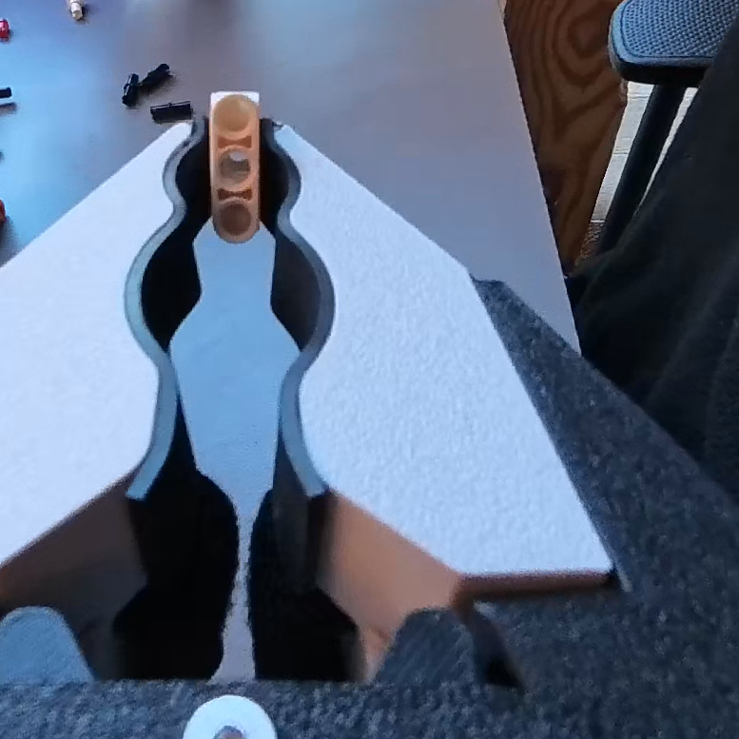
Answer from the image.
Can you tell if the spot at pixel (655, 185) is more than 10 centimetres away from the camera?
yes
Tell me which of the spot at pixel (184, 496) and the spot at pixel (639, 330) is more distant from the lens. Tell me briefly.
Probably the spot at pixel (639, 330).
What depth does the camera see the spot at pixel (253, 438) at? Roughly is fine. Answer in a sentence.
It's 21 centimetres away.
